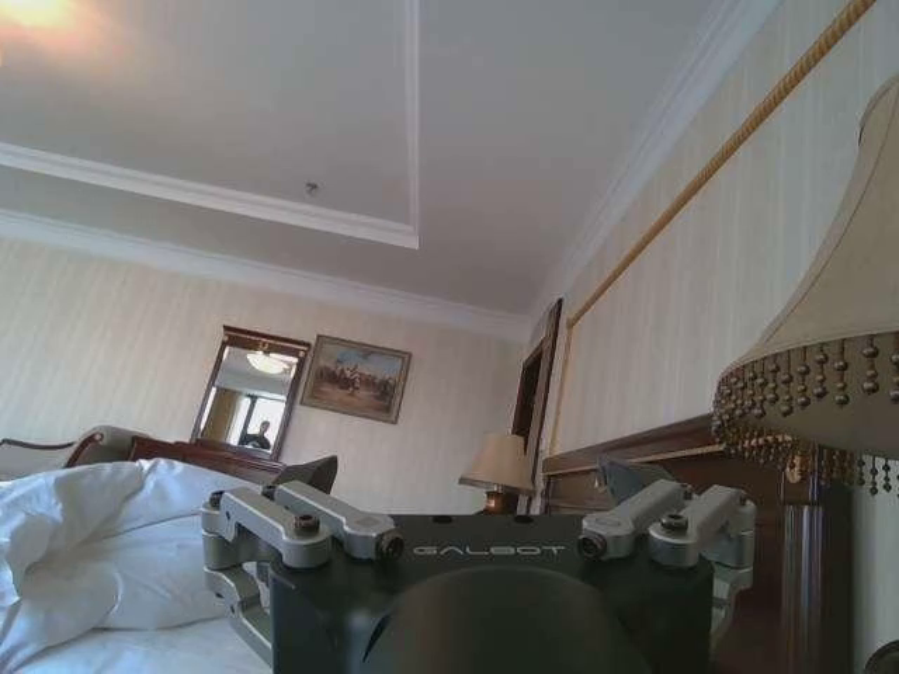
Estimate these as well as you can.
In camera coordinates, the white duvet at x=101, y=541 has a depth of 1.05 m.
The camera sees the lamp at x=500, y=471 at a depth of 2.94 m.
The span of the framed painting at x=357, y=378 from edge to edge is 0.77 m.
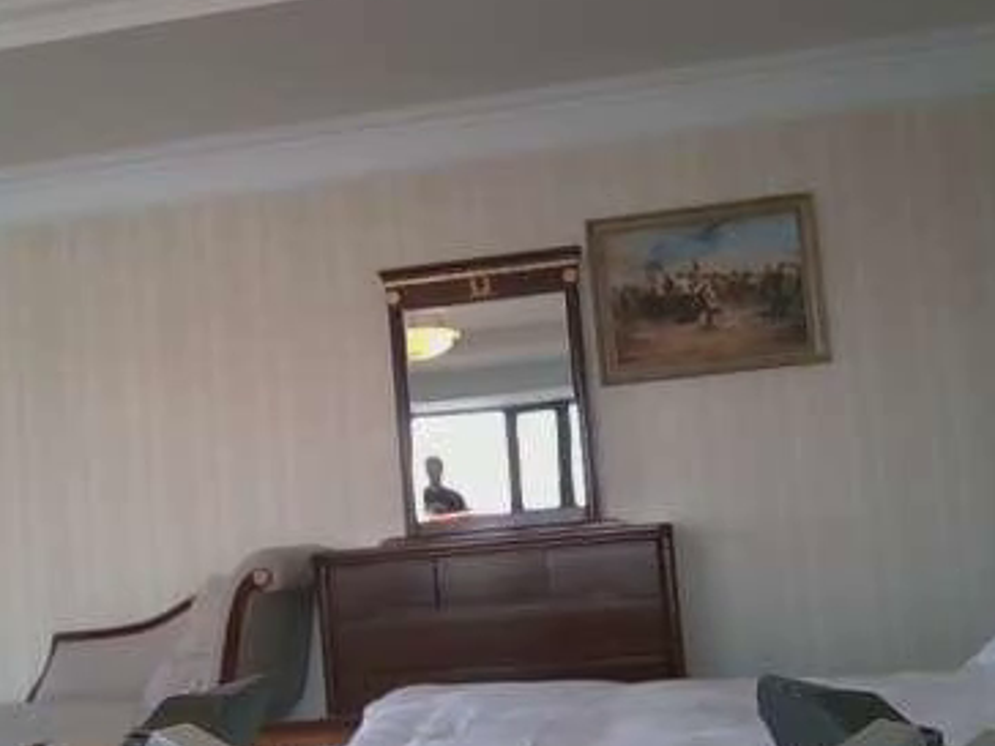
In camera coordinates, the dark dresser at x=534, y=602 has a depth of 3.34 m.
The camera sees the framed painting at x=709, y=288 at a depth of 3.75 m.
